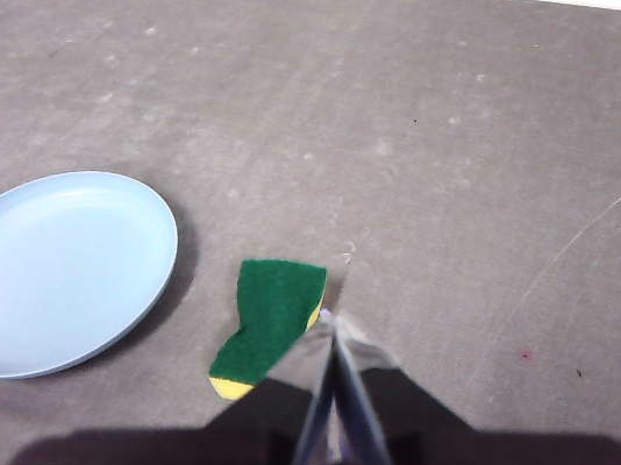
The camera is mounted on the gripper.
What's the distance from my viewpoint to the point at (551, 355)? A rough figure will do. Write numbers in words. thirty-eight centimetres
The plate at (59, 270) vs the point at (439, 427): how much deeper into the scene is the first? A rough figure will do. Write numbers in words. thirty-seven centimetres
Length of the straight line joining the sponge at (269, 324) and the plate at (59, 270)? A rough figure will do. Write numbers in words. twenty centimetres
For the log: distance between the point at (425, 204) and the point at (90, 105)? A rough figure will do. Write numbers in words. thirty-nine centimetres
